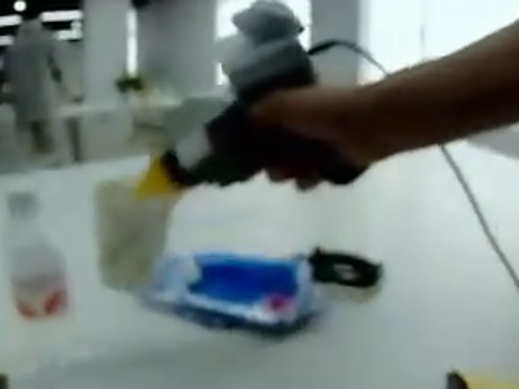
1. Were the bottle @ (36, 272) swapped with the blue plastic packet @ (220, 290), would the bottle @ (36, 272) move toward the left side of the frame?
No.
2. If you swept your eyes down from the top edge of the picture, which of the white paper cup or the blue plastic packet @ (220, 290) would you come to first?
The white paper cup.
3. Suppose you tipped the photo onto its side so its top edge faced right. Which of the blue plastic packet @ (220, 290) or the white paper cup would sit nearer the right edge?
The white paper cup.
4. Answer true or false: the blue plastic packet @ (220, 290) is to the left of the bottle @ (36, 272).
False.
5. Is the white paper cup lost if only the right half of the frame is kept?
Yes.
6. Suppose another picture is butted against this photo's left edge. Is the white paper cup nearer that shared border than the opposite edge?
Yes.
